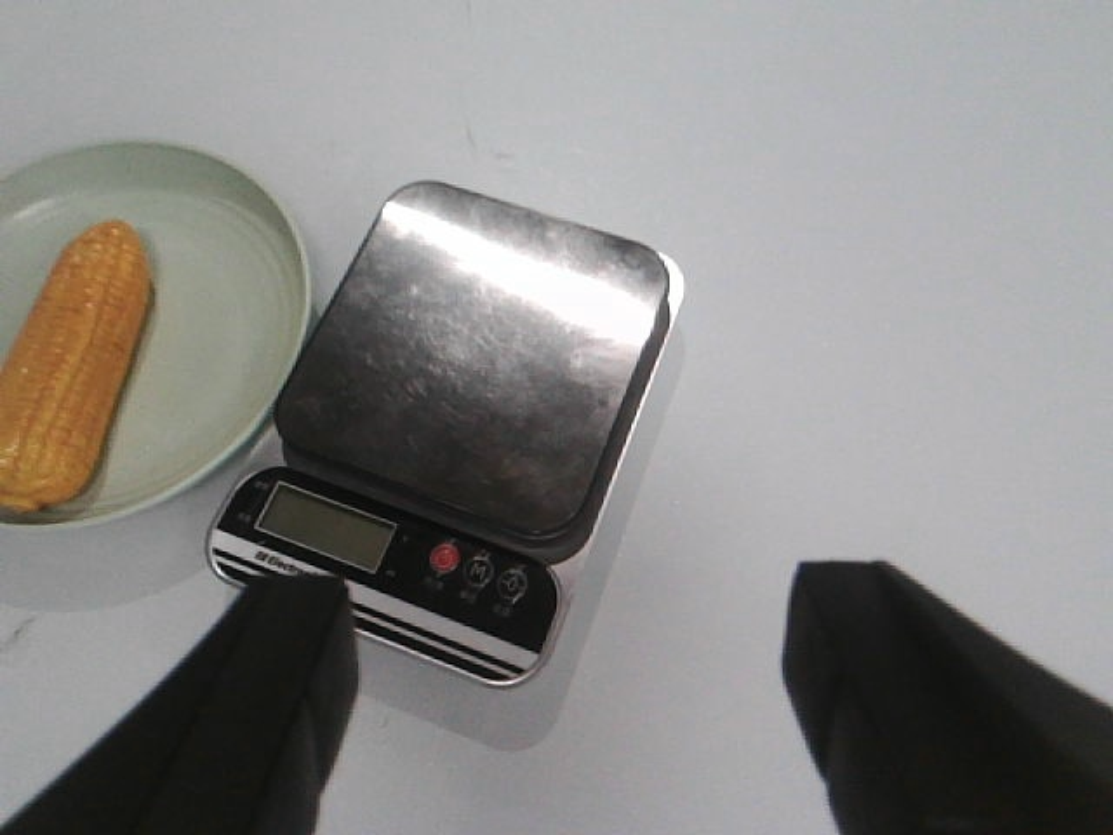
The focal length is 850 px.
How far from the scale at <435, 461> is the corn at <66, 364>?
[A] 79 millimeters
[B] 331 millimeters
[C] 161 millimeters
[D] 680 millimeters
C
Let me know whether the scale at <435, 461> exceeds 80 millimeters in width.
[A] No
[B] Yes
B
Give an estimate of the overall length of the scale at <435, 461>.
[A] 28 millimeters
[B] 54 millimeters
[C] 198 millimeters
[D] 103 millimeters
C
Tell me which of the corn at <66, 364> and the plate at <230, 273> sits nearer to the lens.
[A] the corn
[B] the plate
A
